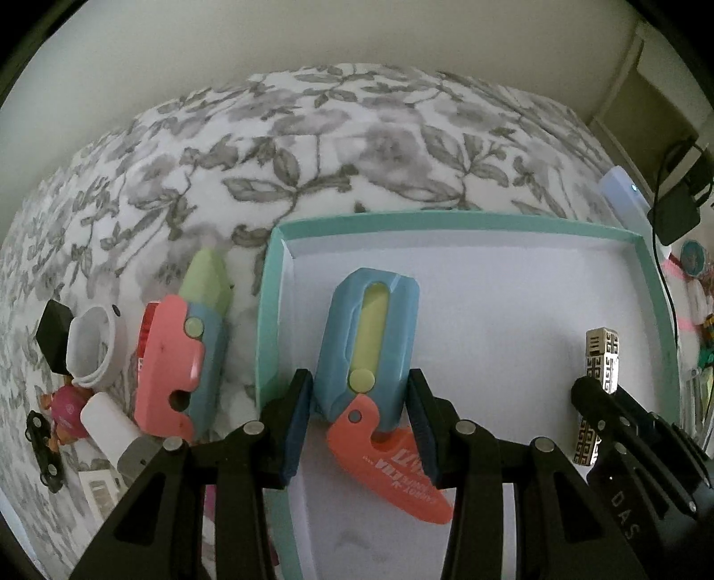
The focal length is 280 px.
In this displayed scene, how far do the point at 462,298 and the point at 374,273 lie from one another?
54 millimetres

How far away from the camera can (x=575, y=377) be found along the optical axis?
0.406 ft

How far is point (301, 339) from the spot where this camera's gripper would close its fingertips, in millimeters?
32

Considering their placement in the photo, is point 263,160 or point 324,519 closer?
point 324,519

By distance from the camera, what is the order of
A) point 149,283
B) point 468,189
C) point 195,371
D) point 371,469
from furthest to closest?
point 468,189, point 149,283, point 195,371, point 371,469

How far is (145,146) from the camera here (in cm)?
20.3

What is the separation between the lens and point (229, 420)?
123mm

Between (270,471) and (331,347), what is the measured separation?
0.186 feet

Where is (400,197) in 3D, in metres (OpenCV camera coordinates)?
(0.028, -0.070, 0.166)

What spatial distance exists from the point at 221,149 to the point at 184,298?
150mm

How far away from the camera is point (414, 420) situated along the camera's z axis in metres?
0.10

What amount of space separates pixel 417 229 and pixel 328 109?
16.2 cm

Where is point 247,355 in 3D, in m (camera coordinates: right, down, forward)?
(-0.056, 0.026, 0.134)

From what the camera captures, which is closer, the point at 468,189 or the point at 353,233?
the point at 353,233

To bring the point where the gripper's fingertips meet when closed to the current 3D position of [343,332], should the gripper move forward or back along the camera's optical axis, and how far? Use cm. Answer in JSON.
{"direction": "back", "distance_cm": 1.8}

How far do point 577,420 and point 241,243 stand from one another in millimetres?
235

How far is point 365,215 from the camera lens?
124mm

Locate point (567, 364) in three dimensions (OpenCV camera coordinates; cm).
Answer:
(12.8, 3.5, 12.7)

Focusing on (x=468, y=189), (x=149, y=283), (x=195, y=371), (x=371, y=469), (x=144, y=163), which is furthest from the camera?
(x=144, y=163)

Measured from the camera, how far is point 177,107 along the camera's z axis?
0.23 meters

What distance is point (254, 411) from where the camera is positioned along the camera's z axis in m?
0.12

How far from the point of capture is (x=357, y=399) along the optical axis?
0.331 feet

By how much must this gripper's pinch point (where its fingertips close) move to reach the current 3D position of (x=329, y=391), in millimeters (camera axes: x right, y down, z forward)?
(-10, -1, -26)

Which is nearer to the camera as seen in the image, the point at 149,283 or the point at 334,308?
the point at 334,308

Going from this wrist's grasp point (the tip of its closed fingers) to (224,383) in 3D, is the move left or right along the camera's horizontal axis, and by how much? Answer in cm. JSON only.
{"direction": "left", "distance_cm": 6.9}

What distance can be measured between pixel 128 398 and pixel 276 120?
0.25 m

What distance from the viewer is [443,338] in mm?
133
